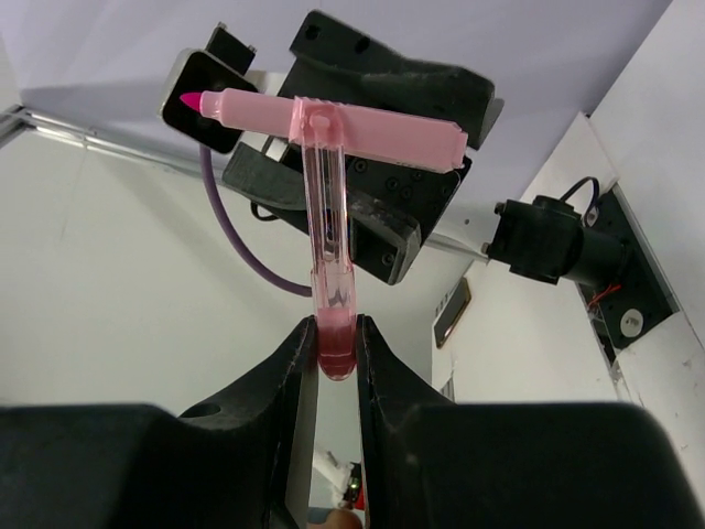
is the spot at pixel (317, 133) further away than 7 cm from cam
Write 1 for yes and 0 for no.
1
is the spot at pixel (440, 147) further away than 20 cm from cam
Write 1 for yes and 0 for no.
0
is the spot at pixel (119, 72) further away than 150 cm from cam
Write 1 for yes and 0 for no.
0
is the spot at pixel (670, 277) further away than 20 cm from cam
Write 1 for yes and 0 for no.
1
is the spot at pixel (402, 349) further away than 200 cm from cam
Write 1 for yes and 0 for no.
0
